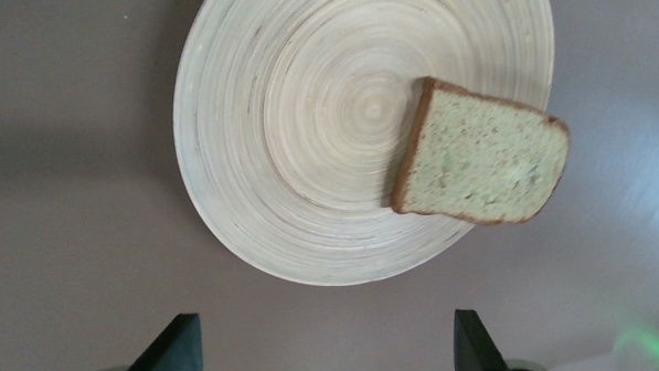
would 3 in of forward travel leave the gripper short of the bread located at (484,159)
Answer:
yes
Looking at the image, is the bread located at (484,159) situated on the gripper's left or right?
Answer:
right
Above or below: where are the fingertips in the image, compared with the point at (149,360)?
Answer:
above
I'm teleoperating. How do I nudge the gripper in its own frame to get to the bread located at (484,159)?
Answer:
4.6 in right, 1.7 in up, 8.0 in forward
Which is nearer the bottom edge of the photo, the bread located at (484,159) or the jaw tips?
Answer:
the jaw tips
